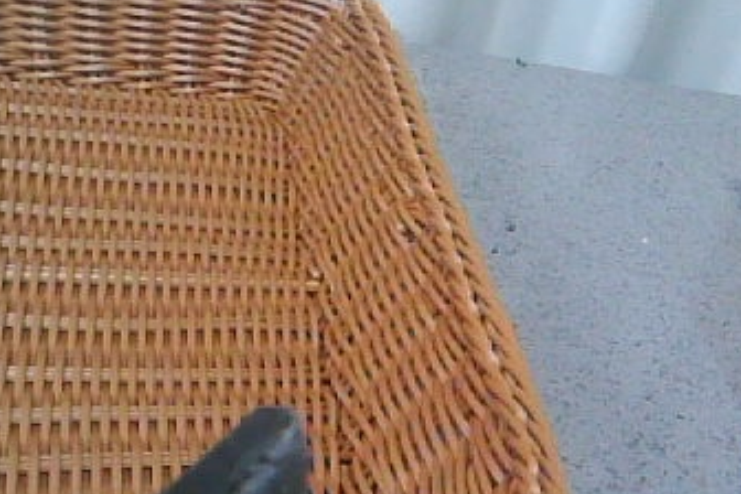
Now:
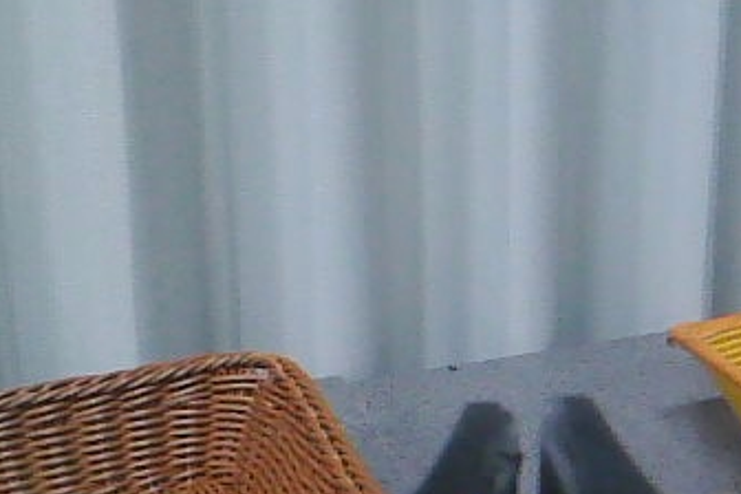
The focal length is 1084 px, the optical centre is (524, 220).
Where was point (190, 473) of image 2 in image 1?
[233, 85]
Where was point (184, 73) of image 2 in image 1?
out of view
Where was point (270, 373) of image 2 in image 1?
[346, 6]
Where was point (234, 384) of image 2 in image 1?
[304, 5]
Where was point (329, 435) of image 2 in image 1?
[401, 97]
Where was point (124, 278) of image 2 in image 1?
out of view
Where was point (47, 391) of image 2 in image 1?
out of view
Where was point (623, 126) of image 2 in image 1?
out of view
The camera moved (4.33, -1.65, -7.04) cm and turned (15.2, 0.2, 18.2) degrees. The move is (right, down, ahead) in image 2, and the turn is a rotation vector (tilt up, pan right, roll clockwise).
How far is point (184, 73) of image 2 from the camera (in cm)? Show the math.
In image 1: out of view, so can't triangulate
Depth: about 68.3 cm
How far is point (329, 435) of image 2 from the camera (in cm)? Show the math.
In image 1: (401, 97)
Lens distortion: small
With the camera's turn undone = (401, 97) rotated by (-15.2, -0.2, -18.2) degrees = (409, 428)
Disparity in x = 409 - 329 = 80 px
Pixels from centre = 409 - 524 = -115 px
Depth = (focal length * move right - pixels from centre * move ahead) / disparity = (1084 * 4.33 - (-115) * (-7.04)) / 80 = (4693.72 - 809.6) / 80 = 3884.12 / 80 = 48.6 cm
